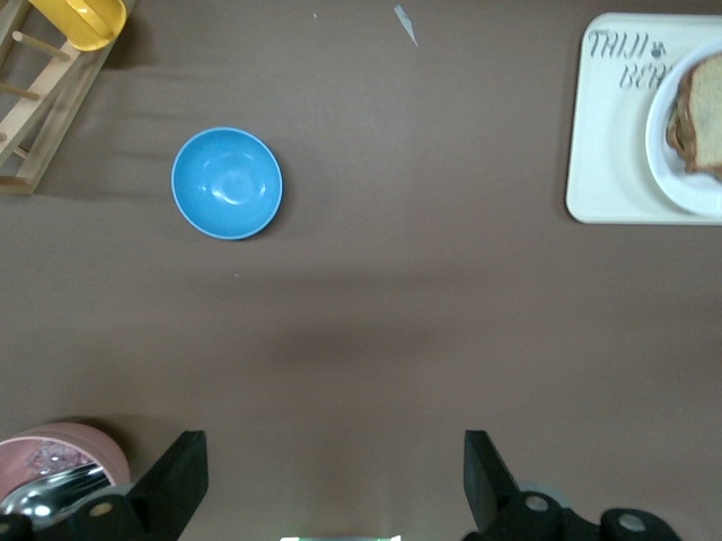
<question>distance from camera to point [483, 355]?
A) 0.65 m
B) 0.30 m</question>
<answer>A</answer>
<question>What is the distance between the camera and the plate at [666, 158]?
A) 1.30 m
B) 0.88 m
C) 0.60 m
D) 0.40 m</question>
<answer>C</answer>
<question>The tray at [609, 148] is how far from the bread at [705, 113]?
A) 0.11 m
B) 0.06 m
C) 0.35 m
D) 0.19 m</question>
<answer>A</answer>
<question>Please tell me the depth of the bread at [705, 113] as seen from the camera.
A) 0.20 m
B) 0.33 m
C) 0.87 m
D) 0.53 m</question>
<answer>D</answer>
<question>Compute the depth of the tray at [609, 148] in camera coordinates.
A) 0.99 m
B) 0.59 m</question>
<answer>B</answer>
